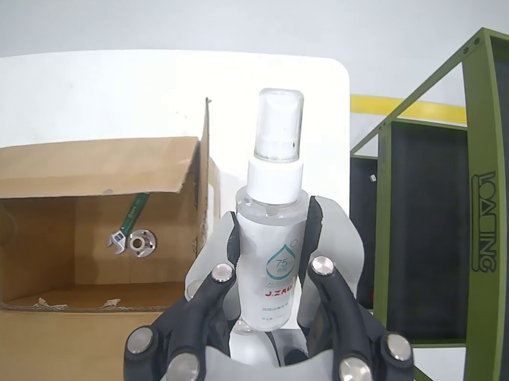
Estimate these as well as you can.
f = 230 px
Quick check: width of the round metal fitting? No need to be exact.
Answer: It's about 59 millimetres across.
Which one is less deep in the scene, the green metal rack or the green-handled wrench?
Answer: Should be the green metal rack.
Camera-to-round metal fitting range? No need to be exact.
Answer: About 450 millimetres from the camera.
